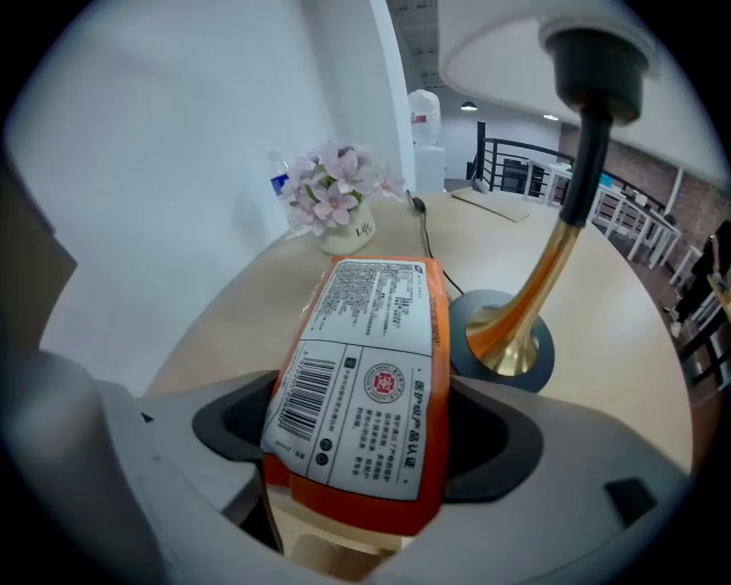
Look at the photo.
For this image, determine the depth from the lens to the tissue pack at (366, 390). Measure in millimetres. 71 millimetres.
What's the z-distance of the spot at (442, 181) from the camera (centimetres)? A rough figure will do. 121 centimetres.
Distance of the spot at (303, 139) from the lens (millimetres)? 454 millimetres.
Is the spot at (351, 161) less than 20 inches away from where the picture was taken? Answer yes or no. Yes.
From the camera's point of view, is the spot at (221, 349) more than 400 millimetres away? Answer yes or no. No.
